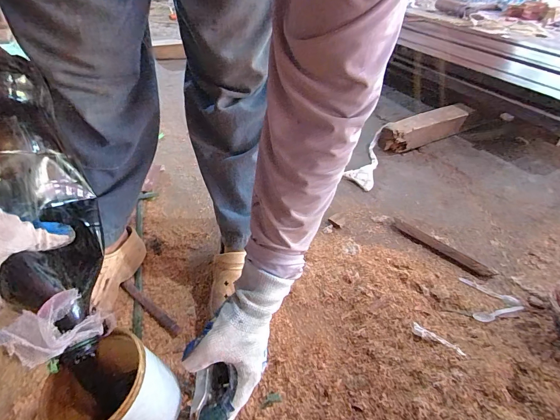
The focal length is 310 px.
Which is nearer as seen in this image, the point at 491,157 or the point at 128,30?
the point at 128,30

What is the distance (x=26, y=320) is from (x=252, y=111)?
0.405 metres

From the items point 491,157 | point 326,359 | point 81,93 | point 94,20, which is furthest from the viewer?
point 491,157

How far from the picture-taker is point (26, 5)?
394mm

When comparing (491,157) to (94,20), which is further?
(491,157)

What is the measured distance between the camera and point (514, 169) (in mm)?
1163

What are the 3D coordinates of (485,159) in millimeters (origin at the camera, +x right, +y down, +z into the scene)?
(770, -190, 1184)

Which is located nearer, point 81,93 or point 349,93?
point 349,93

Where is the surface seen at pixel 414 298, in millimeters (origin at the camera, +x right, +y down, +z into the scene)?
(291, 192, 682)

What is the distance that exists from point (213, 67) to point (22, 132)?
0.920 ft

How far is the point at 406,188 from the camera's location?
102.0 centimetres

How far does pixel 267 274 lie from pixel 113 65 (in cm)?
40.3

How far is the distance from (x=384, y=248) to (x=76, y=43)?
2.421ft

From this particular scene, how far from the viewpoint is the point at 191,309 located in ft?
2.081

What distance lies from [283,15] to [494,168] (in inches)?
47.41

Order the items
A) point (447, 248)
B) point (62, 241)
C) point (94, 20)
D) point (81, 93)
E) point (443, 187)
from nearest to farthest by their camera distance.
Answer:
point (62, 241), point (94, 20), point (81, 93), point (447, 248), point (443, 187)

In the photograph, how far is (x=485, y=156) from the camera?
1207 mm

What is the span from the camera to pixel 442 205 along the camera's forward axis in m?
0.976

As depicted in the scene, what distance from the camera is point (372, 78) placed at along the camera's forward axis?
238 millimetres

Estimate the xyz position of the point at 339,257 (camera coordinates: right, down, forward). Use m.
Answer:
(0.145, 0.116, 0.766)

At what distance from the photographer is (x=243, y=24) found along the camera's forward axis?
444 mm

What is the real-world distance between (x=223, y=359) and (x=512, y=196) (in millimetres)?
1115

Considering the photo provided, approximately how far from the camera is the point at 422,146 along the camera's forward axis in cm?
119.7
